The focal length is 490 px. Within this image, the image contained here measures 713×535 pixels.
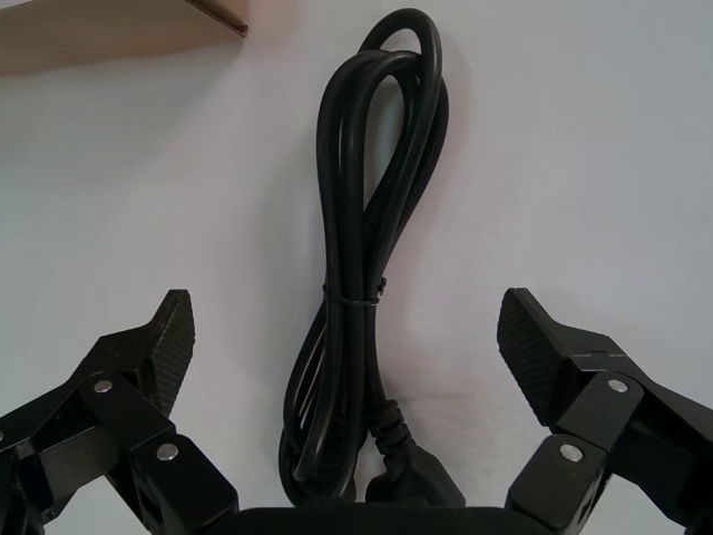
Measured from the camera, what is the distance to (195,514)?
7.1 cm

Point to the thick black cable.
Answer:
(370,280)

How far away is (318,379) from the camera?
0.195 meters

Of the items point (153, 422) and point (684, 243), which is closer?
point (153, 422)

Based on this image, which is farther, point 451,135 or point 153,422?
point 451,135

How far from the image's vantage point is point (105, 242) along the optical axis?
234 mm

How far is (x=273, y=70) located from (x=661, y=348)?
176 mm

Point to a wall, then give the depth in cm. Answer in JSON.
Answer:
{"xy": [46, 39], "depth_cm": 19.4}

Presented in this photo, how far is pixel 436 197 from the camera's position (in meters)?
0.184

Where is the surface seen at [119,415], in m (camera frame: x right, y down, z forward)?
(-0.047, 0.029, 0.092)

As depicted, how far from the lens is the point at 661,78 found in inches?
6.31

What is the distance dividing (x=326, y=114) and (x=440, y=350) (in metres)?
0.099

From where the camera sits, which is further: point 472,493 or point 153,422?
point 472,493

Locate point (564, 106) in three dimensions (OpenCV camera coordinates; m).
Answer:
(0.069, -0.054, 0.168)

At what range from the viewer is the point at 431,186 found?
0.184 metres

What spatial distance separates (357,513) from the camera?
0.071 metres

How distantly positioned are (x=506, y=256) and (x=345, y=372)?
0.072 metres

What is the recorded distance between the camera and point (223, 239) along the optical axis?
21.4 cm

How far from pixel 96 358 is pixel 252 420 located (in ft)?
0.403
